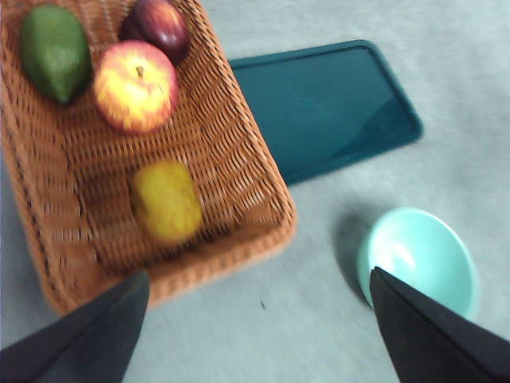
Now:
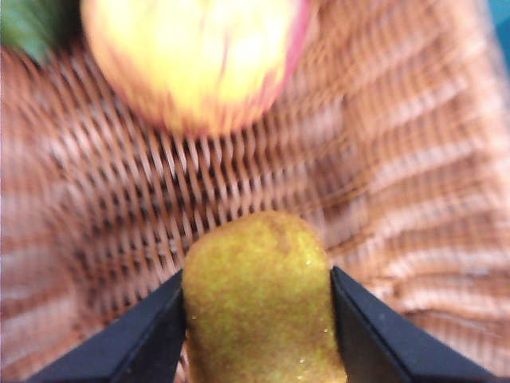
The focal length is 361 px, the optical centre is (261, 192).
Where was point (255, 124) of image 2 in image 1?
[161, 138]
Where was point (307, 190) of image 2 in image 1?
[187, 166]
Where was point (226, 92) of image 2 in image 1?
[149, 108]
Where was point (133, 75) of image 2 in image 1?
[114, 101]
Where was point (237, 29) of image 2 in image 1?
[153, 87]
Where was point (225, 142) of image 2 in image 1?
[145, 145]
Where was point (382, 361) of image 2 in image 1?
on the gripper
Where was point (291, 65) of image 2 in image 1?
[173, 102]
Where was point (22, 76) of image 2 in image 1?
[48, 112]
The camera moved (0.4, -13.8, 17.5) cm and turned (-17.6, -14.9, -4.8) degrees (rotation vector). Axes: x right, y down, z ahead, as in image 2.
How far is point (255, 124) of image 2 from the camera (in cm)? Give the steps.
In image 1: (161, 138)
Lens distortion: small
Without the rotation = (161, 138) rotated by (17.6, 14.9, 4.8) degrees = (263, 14)
Shift in y = 14 - 124 = -110 px
Pixels from centre = 14 - 192 = -178 px
Depth = (focal length * move down - pixels from centre * move ahead) / shift = (361 * (-13.8) - (-178) * 17.5) / (-110) = (-4981.8 - (-3115)) / (-110) = -1866.8 / (-110) = 17.0 cm
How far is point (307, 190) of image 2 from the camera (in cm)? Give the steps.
In image 1: (187, 166)
Lens distortion: small
Without the rotation = (187, 166) rotated by (17.6, 14.9, 4.8) degrees = (288, 47)
Shift in y = 47 - 190 = -143 px
Pixels from centre = 47 - 192 = -145 px
Depth = (focal length * move down - pixels from centre * move ahead) / shift = (361 * (-13.8) - (-145) * 17.5) / (-143) = (-4981.8 - (-2537.5)) / (-143) = -2444.3 / (-143) = 17.1 cm
